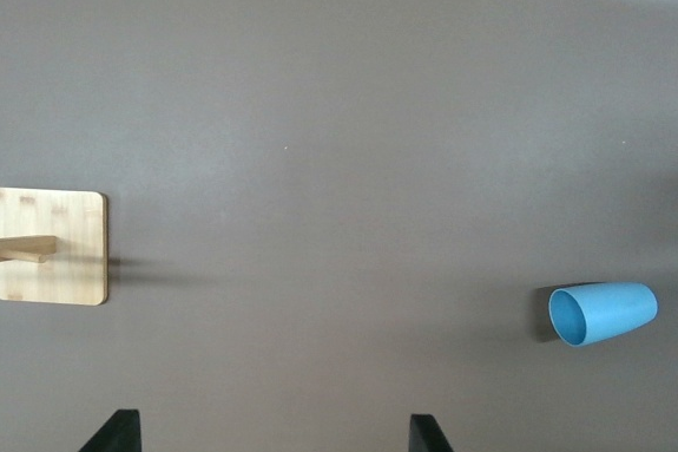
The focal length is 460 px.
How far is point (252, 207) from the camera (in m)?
0.635
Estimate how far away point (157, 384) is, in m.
0.671
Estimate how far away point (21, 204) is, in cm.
63.6
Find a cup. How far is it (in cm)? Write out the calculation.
Location: (603, 314)
Edges: (599, 283), (607, 338)
Span in the image = √((607 - 599)² + (338 - 283)²) = 56 px
True span ≈ 7.2 cm
Distance from the camera = focal length · true span / span in the image = 460 · 7.2 / 56 = 59.1 cm
